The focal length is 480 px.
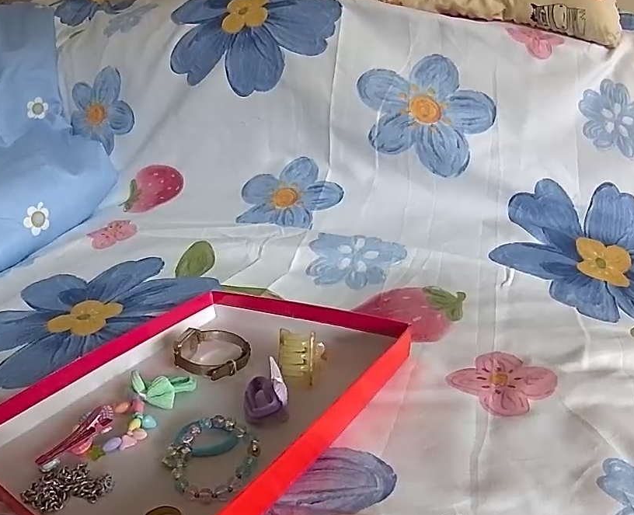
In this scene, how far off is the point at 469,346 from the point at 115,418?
0.922ft

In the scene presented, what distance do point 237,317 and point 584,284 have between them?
0.380m

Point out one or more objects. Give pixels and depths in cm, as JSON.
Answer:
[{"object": "shallow red tray", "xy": [60, 384], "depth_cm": 31.6}, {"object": "green bow", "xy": [165, 390], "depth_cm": 31.9}]

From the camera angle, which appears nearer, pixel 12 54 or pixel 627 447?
pixel 627 447

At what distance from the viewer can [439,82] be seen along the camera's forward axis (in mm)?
600

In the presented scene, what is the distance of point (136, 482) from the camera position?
0.233 m

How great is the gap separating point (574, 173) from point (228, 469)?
1.830 feet

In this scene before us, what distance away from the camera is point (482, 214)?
0.594 m

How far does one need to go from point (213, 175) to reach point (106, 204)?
208 millimetres

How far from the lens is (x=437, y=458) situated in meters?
0.251

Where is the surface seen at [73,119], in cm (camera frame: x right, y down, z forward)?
(-44.2, -29.0, 81.0)

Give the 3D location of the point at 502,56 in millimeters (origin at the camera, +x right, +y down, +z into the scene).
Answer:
(255, -282, 574)

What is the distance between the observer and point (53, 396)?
30.8cm

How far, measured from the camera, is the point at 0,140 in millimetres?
726

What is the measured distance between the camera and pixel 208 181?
715mm

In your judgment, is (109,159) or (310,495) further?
(109,159)

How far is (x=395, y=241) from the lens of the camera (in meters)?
0.568

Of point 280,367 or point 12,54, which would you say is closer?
point 280,367
